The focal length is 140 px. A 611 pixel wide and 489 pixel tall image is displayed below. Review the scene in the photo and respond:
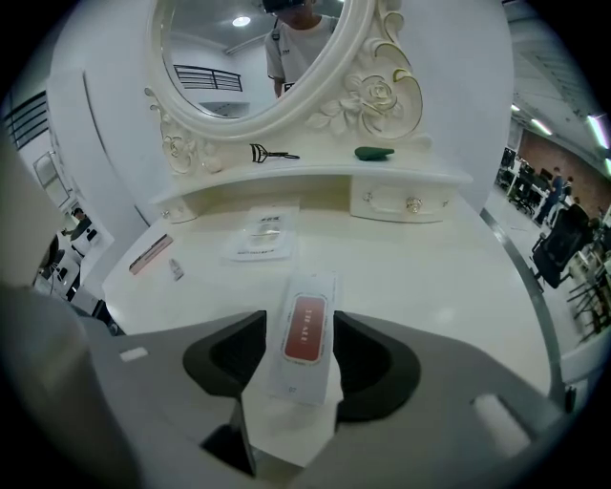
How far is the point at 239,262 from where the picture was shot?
0.198 meters

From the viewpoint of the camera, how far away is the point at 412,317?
110 mm

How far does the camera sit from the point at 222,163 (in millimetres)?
275

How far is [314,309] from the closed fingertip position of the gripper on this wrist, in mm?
31

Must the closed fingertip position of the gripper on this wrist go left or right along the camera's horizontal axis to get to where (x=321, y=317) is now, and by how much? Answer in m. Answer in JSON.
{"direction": "right", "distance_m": 0.024}

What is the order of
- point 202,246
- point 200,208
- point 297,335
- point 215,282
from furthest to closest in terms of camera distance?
point 200,208
point 202,246
point 215,282
point 297,335

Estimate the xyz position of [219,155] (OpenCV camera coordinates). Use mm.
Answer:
(-209, -216, 301)

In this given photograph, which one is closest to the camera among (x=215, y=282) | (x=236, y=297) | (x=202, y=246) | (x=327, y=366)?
(x=327, y=366)

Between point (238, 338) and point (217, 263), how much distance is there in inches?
6.77

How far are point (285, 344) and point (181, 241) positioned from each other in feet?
1.041

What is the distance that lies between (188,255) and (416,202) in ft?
1.275

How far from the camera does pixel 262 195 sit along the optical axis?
0.353 m

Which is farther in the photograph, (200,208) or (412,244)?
(200,208)

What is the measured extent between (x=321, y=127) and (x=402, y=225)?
9.07 inches

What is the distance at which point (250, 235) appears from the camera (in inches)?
9.50

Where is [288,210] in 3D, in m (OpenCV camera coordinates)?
(-0.027, -0.060, 0.279)

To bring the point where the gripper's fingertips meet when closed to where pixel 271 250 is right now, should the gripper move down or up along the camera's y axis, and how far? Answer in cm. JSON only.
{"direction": "up", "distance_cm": 3.9}

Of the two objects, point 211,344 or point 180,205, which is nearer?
point 211,344

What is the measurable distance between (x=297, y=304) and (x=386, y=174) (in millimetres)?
182

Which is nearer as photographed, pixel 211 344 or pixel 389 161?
pixel 211 344

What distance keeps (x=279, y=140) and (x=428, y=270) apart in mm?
339

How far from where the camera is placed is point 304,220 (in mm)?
249

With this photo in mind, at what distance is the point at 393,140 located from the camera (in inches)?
8.26

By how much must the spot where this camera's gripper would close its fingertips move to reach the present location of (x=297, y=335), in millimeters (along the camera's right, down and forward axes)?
(3, 31, 8)

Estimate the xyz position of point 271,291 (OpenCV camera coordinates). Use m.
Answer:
(-0.035, 0.058, 0.157)

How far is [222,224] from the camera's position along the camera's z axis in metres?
0.285

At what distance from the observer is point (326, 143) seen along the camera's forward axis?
0.251 m
